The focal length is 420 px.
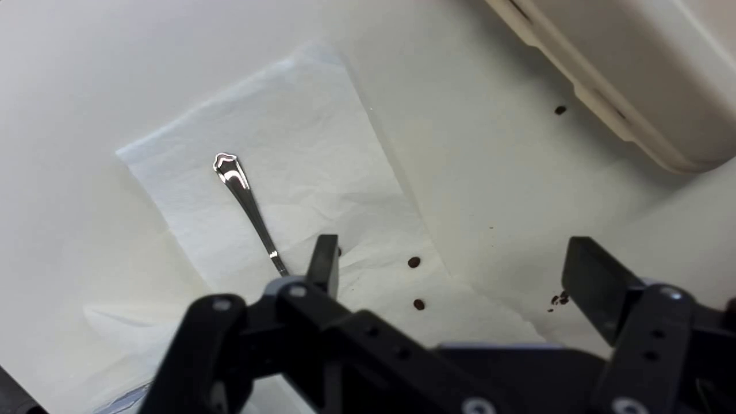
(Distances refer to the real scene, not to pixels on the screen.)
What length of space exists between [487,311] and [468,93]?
6.78 inches

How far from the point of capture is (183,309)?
0.359 meters

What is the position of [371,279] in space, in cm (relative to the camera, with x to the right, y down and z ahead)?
(0.1, 5.6, 33.8)

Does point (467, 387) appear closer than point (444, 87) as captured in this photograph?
Yes

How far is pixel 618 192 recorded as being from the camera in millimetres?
304

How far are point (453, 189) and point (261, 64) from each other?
0.529 ft

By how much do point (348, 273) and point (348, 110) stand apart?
0.128 m

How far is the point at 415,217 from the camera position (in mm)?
317

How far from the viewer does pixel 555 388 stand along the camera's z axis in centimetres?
8.4

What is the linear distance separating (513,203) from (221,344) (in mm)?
260

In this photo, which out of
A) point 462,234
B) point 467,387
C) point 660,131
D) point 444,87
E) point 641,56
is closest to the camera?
point 467,387

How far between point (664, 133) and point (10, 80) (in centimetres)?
44.0

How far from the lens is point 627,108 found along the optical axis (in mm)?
246

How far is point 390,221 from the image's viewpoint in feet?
1.050

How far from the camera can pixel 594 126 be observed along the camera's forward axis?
29.0 cm

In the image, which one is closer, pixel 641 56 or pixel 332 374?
pixel 332 374

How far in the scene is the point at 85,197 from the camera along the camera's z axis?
13.07 inches

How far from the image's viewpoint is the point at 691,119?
234 millimetres

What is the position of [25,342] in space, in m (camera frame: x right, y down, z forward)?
(-0.312, 0.121, 0.382)

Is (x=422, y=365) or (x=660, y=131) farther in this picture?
(x=660, y=131)

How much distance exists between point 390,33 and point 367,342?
239mm

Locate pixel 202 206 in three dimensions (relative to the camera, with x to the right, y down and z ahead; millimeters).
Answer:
(-130, -2, 326)

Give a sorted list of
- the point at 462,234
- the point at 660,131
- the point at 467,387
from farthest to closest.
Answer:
the point at 462,234, the point at 660,131, the point at 467,387
